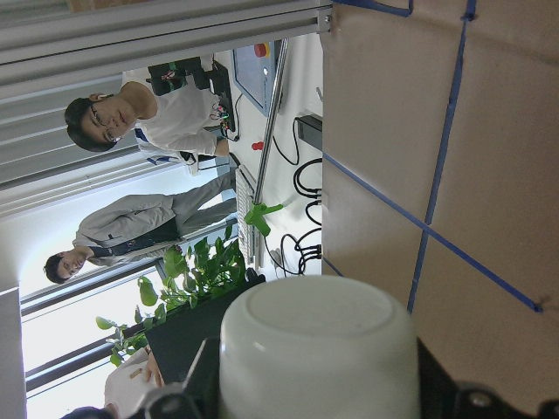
(1) I want to know how far the point at (287, 254) is from the camera.
Solution: 1196 millimeters
(2) distance camera the point at (364, 215)
Solution: 643 millimeters
(3) Need the farther of the point at (157, 401) and the point at (212, 365) from the camera.
Solution: The point at (212, 365)
(4) The point at (255, 271) is less than 900 millimeters from camera, true?
Solution: No
(5) I want to know how far the point at (449, 289) is from the camera.
Solution: 527 millimeters
